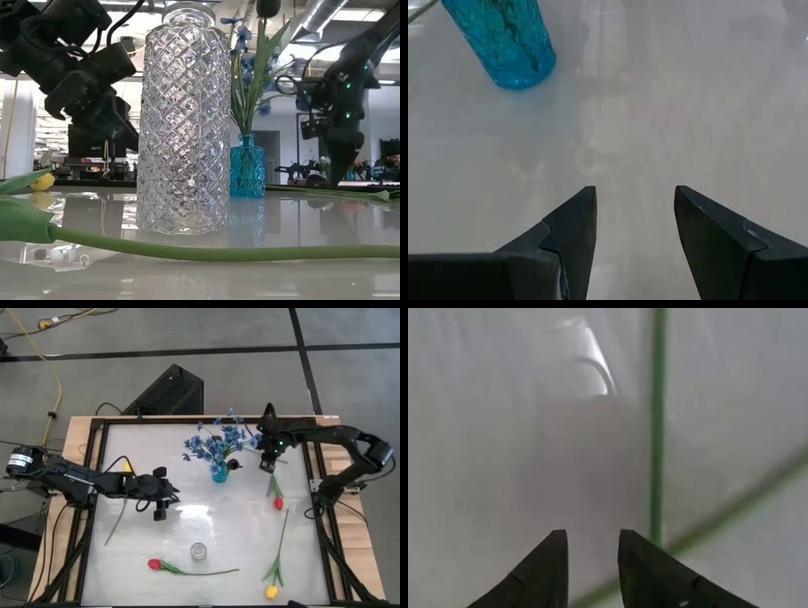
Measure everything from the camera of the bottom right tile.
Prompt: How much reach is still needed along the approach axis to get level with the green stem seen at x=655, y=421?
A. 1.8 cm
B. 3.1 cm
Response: B

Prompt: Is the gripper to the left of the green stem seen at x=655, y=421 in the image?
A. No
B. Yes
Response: B

